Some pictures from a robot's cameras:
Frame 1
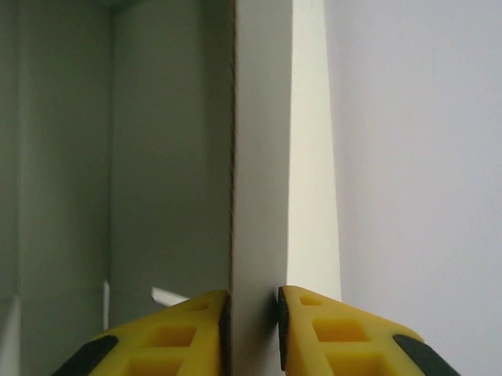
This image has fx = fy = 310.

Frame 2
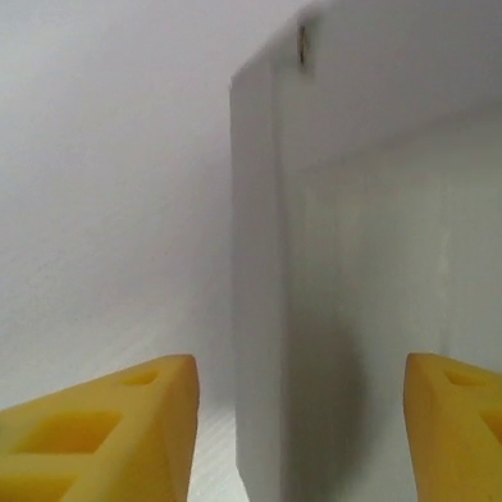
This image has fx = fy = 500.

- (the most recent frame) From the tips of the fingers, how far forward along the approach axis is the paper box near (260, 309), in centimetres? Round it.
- 5 centimeters.
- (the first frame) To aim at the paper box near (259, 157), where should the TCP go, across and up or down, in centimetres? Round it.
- 0 centimeters right; 5 centimeters up.
